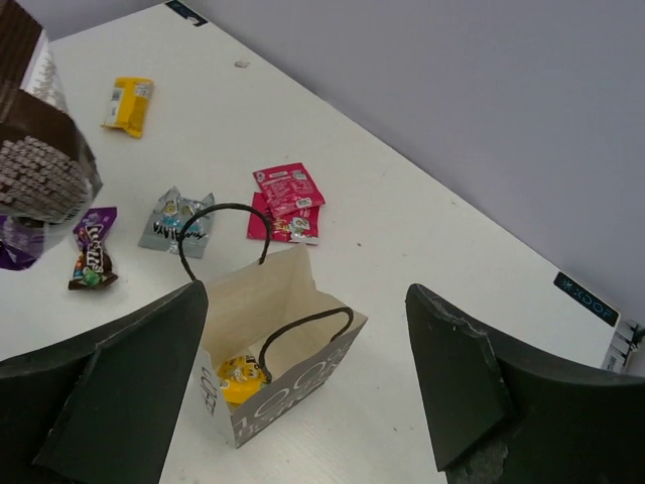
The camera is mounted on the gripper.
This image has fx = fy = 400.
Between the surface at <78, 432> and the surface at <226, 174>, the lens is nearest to the surface at <78, 432>.
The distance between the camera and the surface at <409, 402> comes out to 50.6 centimeters.
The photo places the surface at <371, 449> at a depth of 47.0 centimeters.
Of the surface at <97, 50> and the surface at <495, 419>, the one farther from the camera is the surface at <97, 50>.
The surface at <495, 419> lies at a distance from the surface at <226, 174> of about 62.7 centimeters.
